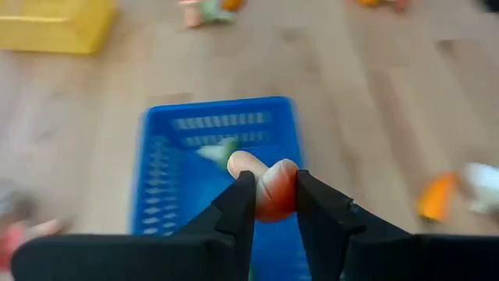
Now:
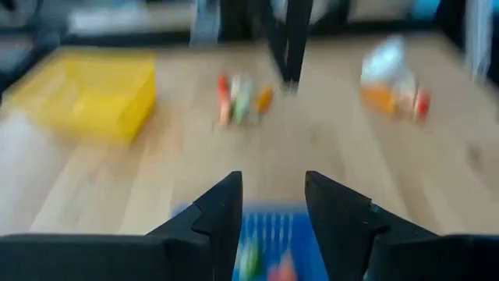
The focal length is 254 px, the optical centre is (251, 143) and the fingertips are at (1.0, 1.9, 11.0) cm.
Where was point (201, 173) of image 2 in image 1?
[173, 78]
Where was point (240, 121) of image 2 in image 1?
[210, 21]
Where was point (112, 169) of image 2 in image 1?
[79, 80]
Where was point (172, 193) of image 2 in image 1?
[145, 104]
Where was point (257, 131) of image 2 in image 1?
[229, 31]
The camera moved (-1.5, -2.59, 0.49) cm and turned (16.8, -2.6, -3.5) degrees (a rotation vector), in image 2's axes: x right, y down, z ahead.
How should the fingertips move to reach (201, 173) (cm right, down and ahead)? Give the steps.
In image 1: (173, 78)
Lens distortion: small
Corrected for the turn = (173, 78) rotated by (-16.8, 2.6, 3.5) degrees = (190, 150)
Shift in y = 150 - 173 = -23 px
Pixels from centre = 150 - 143 = 7 px
Depth = (focal length * move down - pixels from centre * move ahead) / shift = (254 * (-2.59) - 7 * 0.49) / (-23) = (-657.86 - 3.43) / (-23) = -661.29 / (-23) = 28.8 cm
Right of the camera = (x - centre x) * depth / focal length = (201 - 251) * 28.8 / 254 = -5.7 cm
Down from the camera = (y - centre y) * depth / focal length = (173 - 143) * 28.8 / 254 = 3.4 cm
From the fingertips = (right, down, depth) - fingertips = (-5.7, 3.4, 28.8) - (1.0, 1.9, 11.0) = (-6.7, 1.5, 17.8) cm
Would the fingertips close on that exact spot? no
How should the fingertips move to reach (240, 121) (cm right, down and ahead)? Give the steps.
In image 1: (210, 21)
Lens distortion: small
Corrected for the turn = (210, 21) rotated by (-16.8, 2.6, 3.5) degrees = (230, 102)
Shift in y = 102 - 121 = -19 px
Pixels from centre = 102 - 143 = -41 px
Depth = (focal length * move down - pixels from centre * move ahead) / shift = (254 * (-2.59) - (-41) * 0.49) / (-19) = (-657.86 - (-20.09)) / (-19) = -637.77 / (-19) = 33.6 cm
Right of the camera = (x - centre x) * depth / focal length = (240 - 251) * 33.6 / 254 = -1.5 cm
Down from the camera = (y - centre y) * depth / focal length = (121 - 143) * 33.6 / 254 = -2.9 cm
From the fingertips = (right, down, depth) - fingertips = (-1.5, -2.9, 33.6) - (1.0, 1.9, 11.0) = (-2.5, -4.8, 22.6) cm
Would the fingertips close on that exact spot? no
